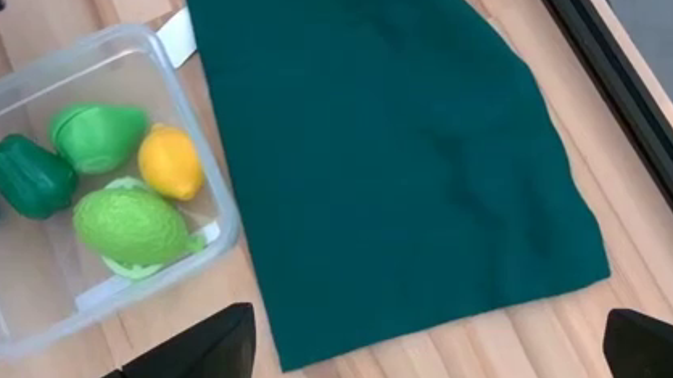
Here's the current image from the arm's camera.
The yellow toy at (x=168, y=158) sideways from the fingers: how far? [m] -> left: 0.147 m
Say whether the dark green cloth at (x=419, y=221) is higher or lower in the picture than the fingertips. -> higher
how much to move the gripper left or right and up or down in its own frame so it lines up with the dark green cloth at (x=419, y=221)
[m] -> right: 0.018 m / down: 0.059 m
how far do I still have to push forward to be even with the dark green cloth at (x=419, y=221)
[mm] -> 246 mm
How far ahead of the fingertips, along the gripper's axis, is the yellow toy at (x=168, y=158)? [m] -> 0.241 m
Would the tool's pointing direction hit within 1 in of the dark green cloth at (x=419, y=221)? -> no
